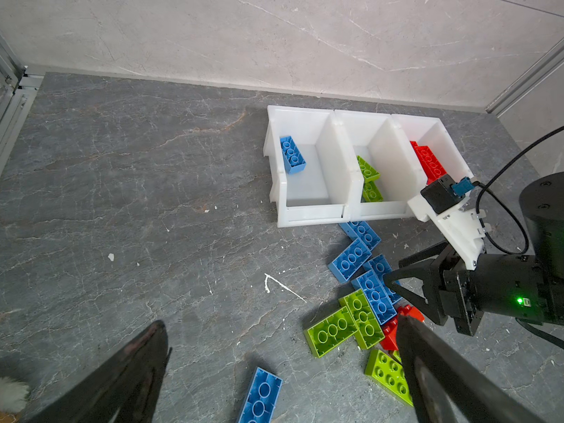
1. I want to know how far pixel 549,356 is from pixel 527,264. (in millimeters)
Approximately 312 mm.
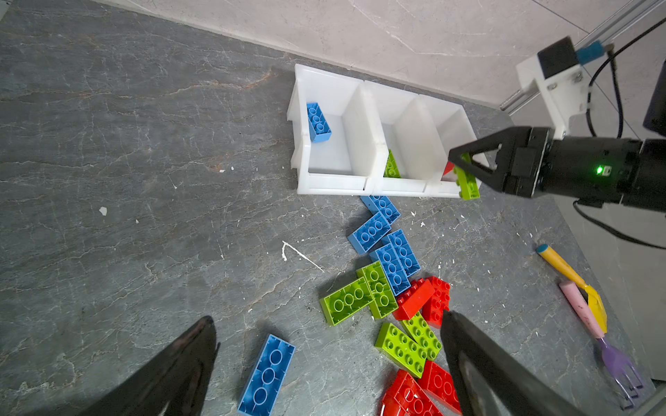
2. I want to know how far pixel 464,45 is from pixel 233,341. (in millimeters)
Approximately 729 mm.
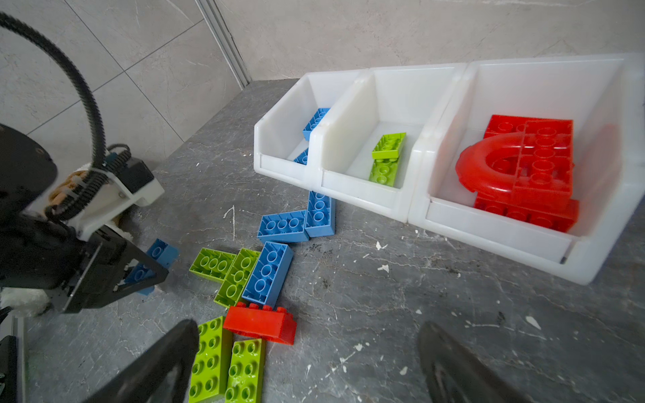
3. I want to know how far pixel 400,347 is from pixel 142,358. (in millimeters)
Approximately 189 mm.
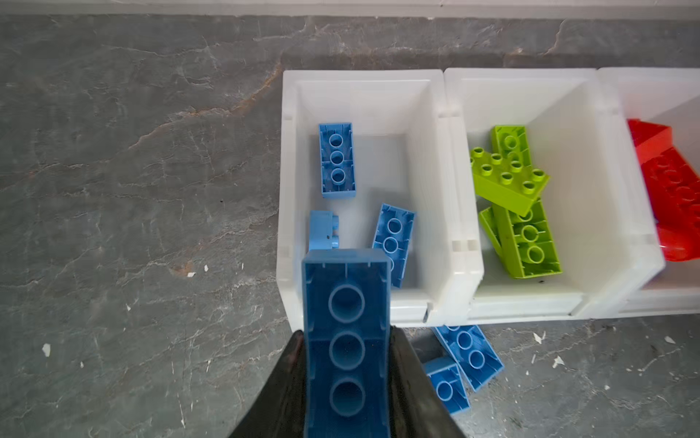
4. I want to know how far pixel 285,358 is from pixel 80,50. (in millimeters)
Approximately 396 mm.
